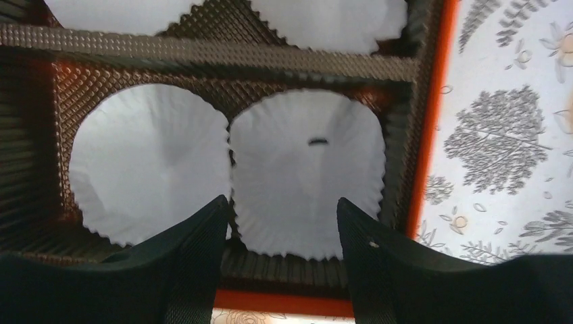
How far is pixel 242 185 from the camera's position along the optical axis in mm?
168

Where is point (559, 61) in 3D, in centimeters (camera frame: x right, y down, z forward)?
(14.9, -5.7, 15.8)

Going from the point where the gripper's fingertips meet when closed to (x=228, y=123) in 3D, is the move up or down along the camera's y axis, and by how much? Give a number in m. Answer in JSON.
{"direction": "up", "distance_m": 0.042}

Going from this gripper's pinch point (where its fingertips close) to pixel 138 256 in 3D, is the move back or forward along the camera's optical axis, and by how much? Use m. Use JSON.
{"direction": "back", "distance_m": 0.074}

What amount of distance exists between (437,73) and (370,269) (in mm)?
89

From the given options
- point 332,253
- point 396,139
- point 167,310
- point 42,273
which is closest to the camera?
point 42,273

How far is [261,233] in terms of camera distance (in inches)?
6.61

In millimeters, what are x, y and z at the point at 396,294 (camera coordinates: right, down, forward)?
(27, 32, 71)

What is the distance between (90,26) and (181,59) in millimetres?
65

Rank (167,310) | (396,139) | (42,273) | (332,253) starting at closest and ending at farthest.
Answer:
1. (42,273)
2. (167,310)
3. (396,139)
4. (332,253)

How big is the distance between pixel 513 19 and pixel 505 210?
10.8cm

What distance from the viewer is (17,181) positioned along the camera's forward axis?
0.517 ft

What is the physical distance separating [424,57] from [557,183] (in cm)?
12.4

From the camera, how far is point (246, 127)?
0.164 meters

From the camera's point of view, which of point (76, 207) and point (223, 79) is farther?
point (76, 207)

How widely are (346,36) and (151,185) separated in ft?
0.456

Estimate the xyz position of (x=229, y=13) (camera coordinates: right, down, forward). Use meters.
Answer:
(-0.031, -0.080, 0.153)

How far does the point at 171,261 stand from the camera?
0.246 feet

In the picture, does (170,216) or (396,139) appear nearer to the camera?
(396,139)

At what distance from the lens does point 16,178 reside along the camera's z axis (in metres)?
0.157

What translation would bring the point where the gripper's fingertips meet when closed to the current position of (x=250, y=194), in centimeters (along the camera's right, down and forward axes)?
(-2.0, -0.2, 1.8)

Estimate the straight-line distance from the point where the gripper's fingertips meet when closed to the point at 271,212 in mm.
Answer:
21

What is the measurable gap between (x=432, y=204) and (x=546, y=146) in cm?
7.2

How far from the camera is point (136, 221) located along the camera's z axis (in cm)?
17.5

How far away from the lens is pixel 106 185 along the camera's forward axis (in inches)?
6.77

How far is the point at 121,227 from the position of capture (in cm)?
17.6

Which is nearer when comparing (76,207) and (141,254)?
(141,254)
